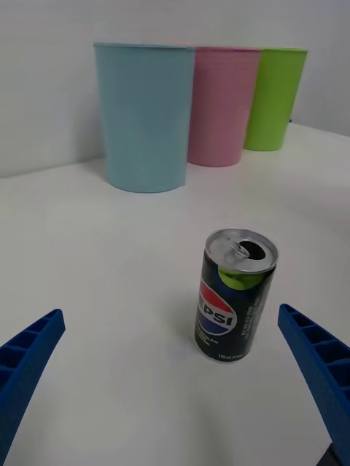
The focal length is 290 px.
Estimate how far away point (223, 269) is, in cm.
19.1
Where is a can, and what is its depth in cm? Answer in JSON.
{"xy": [236, 279], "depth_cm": 19.0}
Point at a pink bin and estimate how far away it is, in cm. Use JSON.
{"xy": [224, 88], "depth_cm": 53.7}
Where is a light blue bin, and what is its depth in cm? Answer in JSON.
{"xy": [145, 105], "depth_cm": 42.6}
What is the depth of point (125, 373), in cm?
22.7
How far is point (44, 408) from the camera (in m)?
0.203
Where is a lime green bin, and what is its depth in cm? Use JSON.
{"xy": [278, 76], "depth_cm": 62.9}
